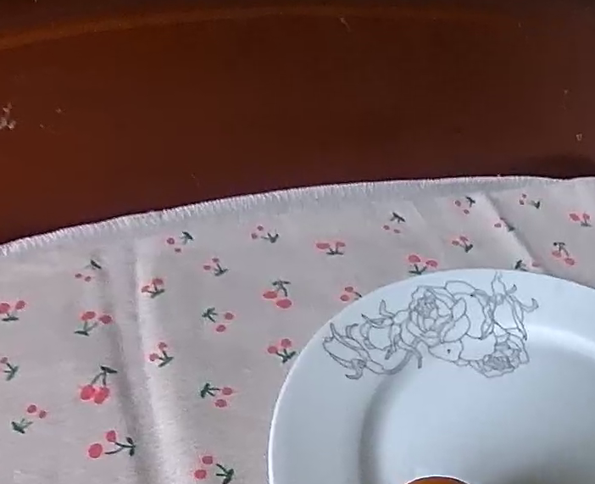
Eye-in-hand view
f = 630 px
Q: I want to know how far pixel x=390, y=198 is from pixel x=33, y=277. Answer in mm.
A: About 185 millimetres apart.
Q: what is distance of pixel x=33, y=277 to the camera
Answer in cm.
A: Looks like 27.9 centimetres.
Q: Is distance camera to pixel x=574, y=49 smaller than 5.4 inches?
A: no
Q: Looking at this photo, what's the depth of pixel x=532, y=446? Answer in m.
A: Close to 0.209 metres.
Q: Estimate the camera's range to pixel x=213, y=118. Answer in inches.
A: Estimated at 11.6 inches.
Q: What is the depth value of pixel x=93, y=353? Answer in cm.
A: Looks like 24.6 centimetres.
